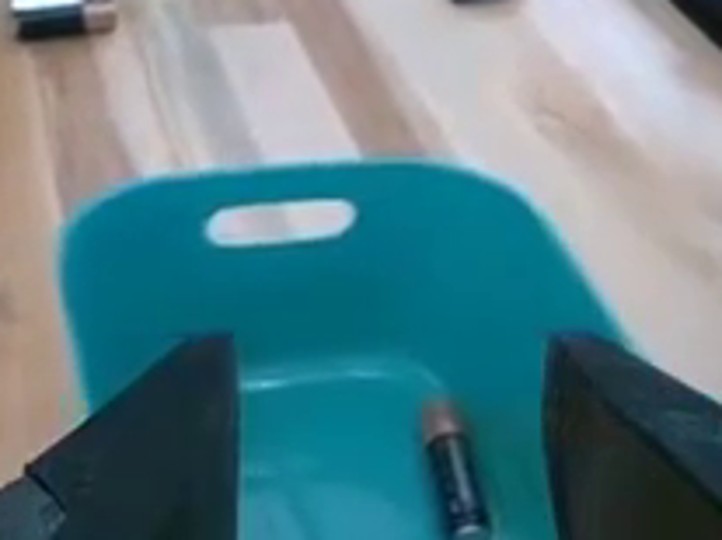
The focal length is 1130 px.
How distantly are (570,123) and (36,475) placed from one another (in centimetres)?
48.4

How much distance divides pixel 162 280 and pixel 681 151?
284mm

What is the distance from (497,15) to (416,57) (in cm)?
6.9

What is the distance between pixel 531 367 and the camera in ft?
1.151

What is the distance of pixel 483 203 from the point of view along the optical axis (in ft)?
1.176

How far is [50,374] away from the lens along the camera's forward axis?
376 mm

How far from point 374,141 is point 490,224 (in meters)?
0.156

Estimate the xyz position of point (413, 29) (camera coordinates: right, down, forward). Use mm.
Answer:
(26, -125, 582)

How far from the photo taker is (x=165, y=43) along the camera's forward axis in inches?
21.26

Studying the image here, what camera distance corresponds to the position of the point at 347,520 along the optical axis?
34.9cm

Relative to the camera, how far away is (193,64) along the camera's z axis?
530 millimetres

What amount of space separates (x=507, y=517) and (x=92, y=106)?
26.0 centimetres

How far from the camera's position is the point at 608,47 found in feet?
1.962

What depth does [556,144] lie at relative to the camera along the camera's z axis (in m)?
0.523

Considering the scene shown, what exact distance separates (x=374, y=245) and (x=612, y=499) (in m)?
0.283

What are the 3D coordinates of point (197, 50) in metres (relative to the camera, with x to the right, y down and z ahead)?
(-0.080, -0.107, 0.539)

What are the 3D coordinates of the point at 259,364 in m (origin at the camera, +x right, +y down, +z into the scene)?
(-0.034, 0.031, 0.381)

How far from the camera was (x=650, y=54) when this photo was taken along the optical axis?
0.601m
